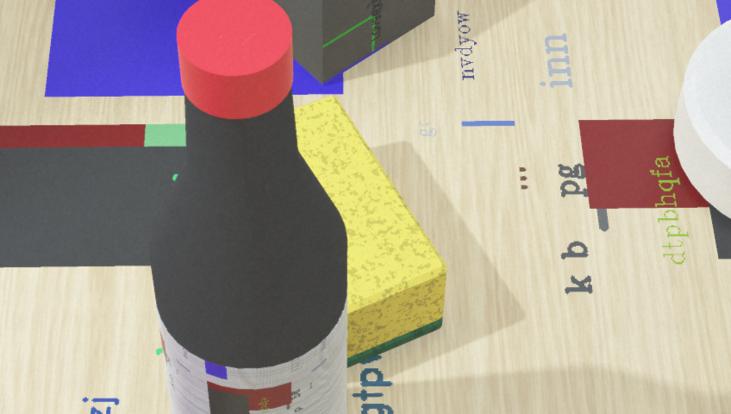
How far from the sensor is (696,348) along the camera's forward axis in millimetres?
676

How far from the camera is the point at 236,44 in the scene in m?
0.456

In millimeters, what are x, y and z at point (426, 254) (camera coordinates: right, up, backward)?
(22, -18, -651)

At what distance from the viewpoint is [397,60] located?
0.763 metres

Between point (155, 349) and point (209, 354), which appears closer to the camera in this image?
point (209, 354)

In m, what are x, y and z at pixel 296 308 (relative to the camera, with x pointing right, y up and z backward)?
(-0.020, -0.030, -0.515)

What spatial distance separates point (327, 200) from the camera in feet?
1.712

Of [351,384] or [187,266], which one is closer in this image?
[187,266]

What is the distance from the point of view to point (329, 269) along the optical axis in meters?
0.520

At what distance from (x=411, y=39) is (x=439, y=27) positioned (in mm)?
14

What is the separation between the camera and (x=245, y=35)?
0.457 m

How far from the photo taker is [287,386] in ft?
1.787

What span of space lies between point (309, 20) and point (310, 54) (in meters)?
0.021

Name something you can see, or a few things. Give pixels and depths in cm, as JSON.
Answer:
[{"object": "bottle", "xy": [247, 232], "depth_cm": 49.6}]

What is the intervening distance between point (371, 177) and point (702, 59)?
15.1 centimetres

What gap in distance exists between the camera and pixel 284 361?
0.533 metres

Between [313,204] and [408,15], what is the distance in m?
0.270

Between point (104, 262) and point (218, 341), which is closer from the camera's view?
point (218, 341)
